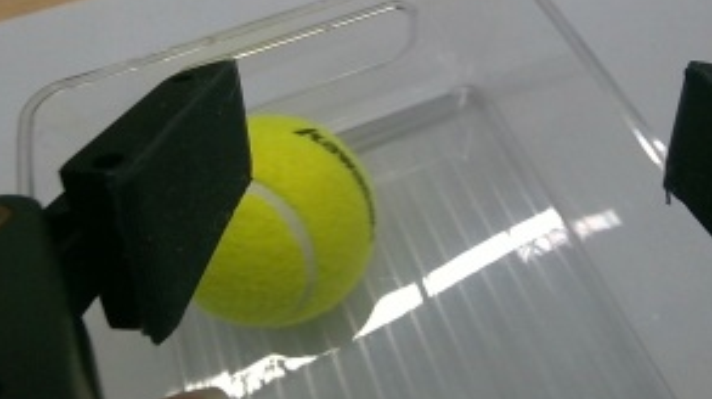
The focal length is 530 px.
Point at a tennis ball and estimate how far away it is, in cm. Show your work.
Position in the image: (290, 256)
Endpoints: (266, 327), (327, 129)
Span in pixels = sqrt((327 - 266)**2 + (327 - 129)**2) = 207 px
True span ~ 6.0 cm
Depth = focal length * true span / span in pixels = 530 * 6.0 / 207 = 15.4 cm
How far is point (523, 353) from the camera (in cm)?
18.4
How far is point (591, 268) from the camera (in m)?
0.201
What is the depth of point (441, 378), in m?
0.179
